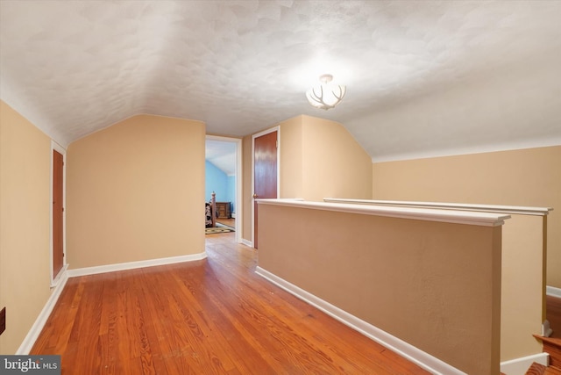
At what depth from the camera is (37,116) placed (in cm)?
189

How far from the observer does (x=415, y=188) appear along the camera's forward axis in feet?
13.3

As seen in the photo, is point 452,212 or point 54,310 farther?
point 54,310

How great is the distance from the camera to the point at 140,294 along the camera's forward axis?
8.58 feet

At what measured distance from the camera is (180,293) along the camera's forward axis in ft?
8.67

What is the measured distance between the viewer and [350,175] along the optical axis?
4277 mm

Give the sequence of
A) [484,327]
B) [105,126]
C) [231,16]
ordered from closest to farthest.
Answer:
1. [484,327]
2. [231,16]
3. [105,126]

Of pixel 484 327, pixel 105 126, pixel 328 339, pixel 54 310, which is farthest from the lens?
pixel 105 126

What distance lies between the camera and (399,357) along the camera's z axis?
163cm

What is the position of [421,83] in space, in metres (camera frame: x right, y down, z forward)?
(1.46, -1.08, 2.60)

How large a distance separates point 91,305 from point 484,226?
3189 mm

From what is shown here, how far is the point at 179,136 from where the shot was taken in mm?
3812

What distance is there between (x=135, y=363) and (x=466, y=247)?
2.12m

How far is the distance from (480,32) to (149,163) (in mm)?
3838

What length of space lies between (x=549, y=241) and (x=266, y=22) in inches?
149

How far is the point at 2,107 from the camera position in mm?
1392

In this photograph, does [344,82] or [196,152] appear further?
[196,152]

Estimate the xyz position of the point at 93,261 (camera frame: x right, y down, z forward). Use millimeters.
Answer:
(-2419, 952, 3236)

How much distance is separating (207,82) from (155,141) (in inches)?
63.3

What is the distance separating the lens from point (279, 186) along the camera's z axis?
13.4 ft

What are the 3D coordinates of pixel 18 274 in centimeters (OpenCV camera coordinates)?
(-171, 57, 164)

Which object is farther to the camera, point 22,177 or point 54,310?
point 54,310

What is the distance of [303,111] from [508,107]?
232 cm
